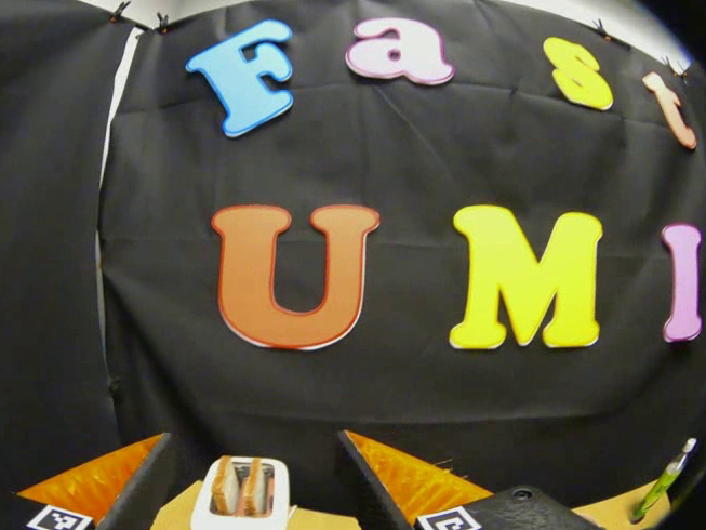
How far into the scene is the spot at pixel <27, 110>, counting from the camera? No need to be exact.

438 millimetres.

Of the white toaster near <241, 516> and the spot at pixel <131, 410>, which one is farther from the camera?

The spot at pixel <131, 410>.

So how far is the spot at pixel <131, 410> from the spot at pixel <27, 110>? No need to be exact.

883 millimetres.

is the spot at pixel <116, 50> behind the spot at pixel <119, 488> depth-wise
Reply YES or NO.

YES.

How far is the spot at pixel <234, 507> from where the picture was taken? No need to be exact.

345 millimetres.

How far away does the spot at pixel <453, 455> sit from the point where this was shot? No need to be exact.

605 millimetres.

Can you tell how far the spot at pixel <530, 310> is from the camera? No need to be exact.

625 millimetres.

